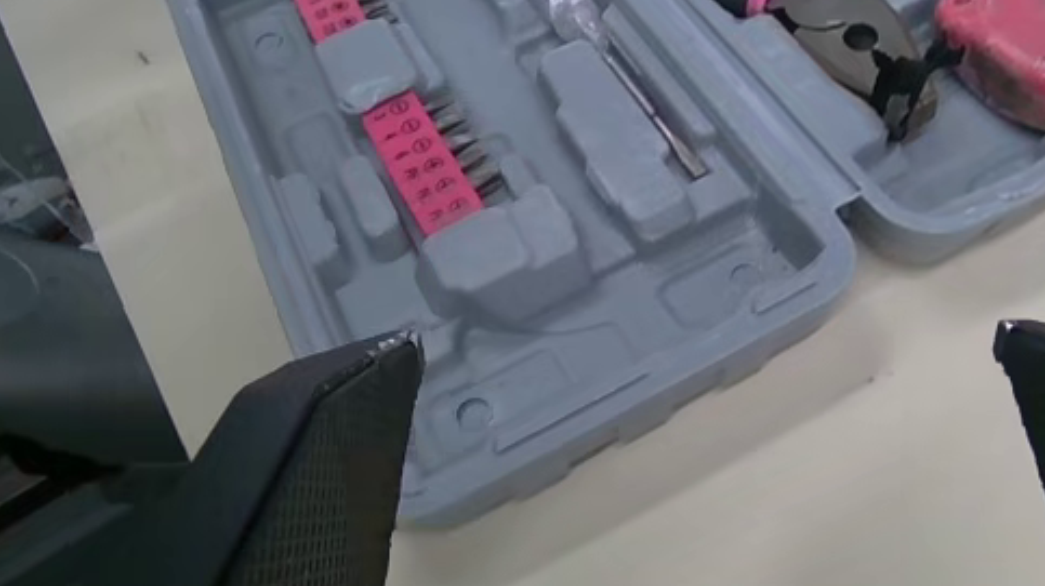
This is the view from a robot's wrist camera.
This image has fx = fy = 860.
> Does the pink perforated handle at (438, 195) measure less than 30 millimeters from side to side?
yes
